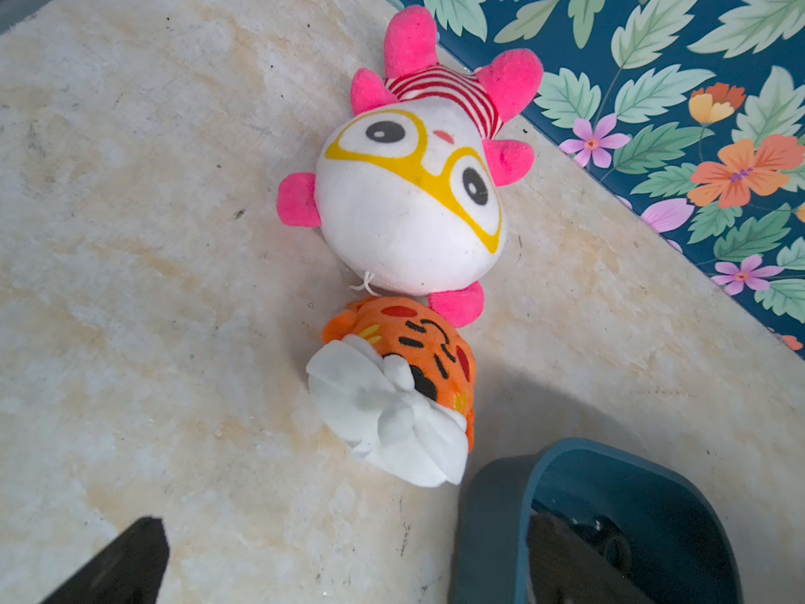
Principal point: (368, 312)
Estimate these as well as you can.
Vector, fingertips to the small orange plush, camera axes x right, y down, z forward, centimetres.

(2.7, -4.6, 10.9)

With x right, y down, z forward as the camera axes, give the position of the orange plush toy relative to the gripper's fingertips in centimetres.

(1.8, -2.7, 8.5)

